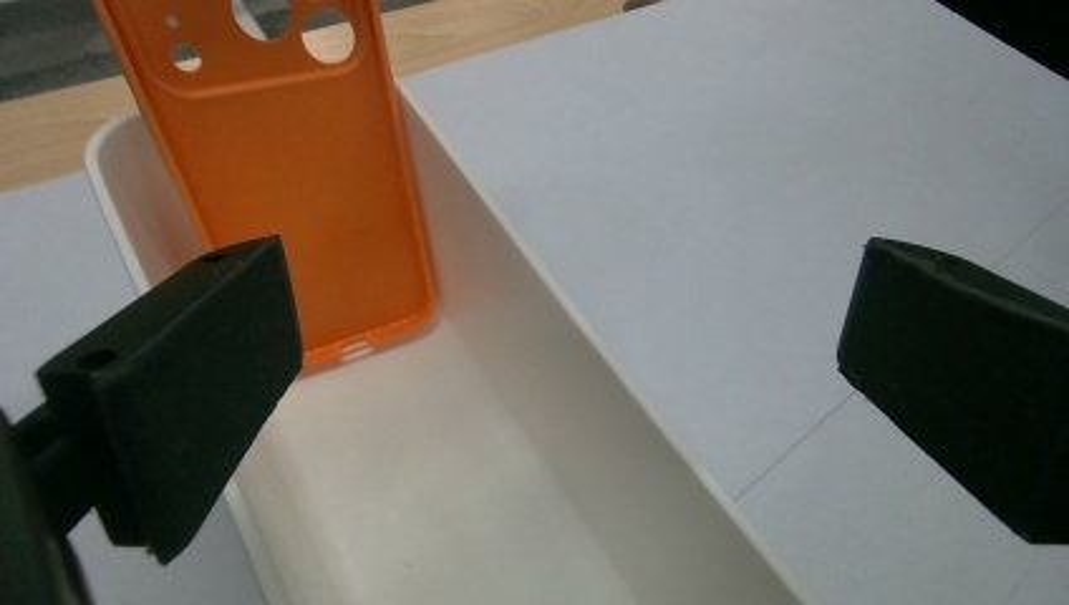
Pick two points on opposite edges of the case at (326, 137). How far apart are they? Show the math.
True size ~ 7.8 cm
Endpoints: (185, 198), (403, 105)
Apparent size = sqrt((403 - 185)**2 + (198 - 105)**2) = 237 px
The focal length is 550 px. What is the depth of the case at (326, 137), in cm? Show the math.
Depth = focal length * true size / apparent size = 550 * 7.8 / 237 = 18.1 cm
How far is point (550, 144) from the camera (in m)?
0.325
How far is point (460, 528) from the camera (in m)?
0.202
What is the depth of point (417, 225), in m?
0.215
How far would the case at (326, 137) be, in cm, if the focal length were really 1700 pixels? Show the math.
Depth = focal length * true size / apparent size = 1700 * 7.8 / 237 = 55.9 cm
